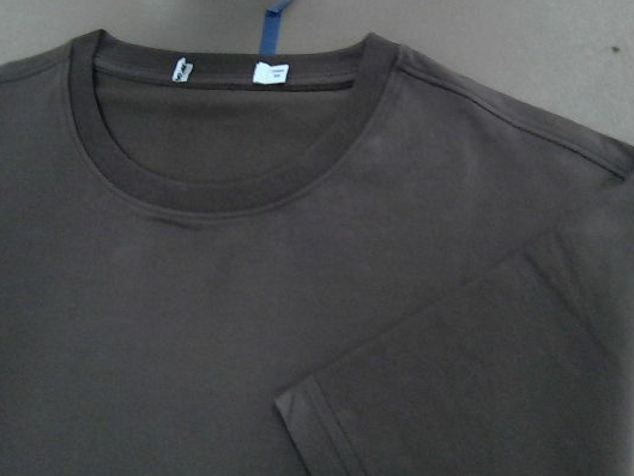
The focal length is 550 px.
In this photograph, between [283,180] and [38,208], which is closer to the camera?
[283,180]

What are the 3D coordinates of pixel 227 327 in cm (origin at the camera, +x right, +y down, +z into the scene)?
(-4.5, 4.5, 28.1)

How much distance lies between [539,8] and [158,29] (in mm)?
222

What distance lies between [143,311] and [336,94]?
15.6 cm

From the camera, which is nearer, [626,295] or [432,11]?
[626,295]

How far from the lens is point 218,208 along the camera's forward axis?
29.9cm

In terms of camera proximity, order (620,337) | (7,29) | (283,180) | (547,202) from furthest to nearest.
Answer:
1. (7,29)
2. (283,180)
3. (547,202)
4. (620,337)

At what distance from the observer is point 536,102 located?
285 mm

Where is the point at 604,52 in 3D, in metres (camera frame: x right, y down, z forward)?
(0.150, -0.097, 0.285)

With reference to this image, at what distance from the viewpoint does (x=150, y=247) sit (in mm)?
300

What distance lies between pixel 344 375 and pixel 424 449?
4.7cm

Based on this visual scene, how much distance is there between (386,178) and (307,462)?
143 mm

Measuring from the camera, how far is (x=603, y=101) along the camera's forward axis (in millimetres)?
279

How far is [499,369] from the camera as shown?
254mm

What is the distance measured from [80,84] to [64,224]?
8.8 cm

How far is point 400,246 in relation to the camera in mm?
277

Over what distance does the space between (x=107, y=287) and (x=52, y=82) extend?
13.9cm

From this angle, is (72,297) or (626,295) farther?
(72,297)

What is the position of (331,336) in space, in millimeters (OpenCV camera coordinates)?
(7, 48, 271)

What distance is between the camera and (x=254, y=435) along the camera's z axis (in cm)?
26.5

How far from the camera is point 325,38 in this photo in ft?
1.03

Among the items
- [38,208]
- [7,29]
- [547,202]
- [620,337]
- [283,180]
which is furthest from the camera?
[7,29]

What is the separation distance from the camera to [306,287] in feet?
0.92
